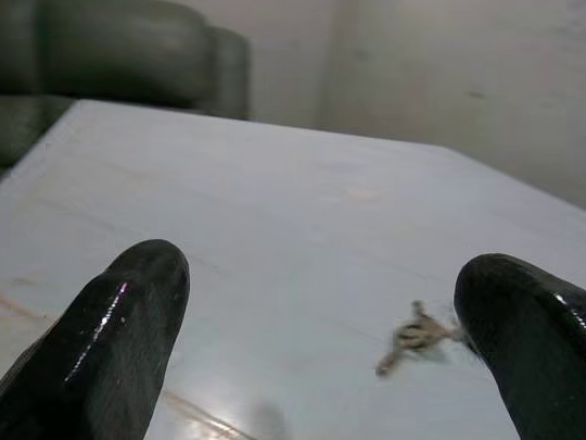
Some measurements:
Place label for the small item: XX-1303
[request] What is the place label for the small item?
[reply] The place label is XX-1303.
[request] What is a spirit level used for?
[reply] A spirit level is used to check whether a surface is level or upright.
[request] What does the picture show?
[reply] Two black gripper fingers reach over a pale tabletop with a small brownish object on it, and a dark green padded seat is in the background.
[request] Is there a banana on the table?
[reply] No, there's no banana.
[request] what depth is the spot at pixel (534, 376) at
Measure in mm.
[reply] 75 millimetres
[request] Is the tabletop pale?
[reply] Yes, it's pale.
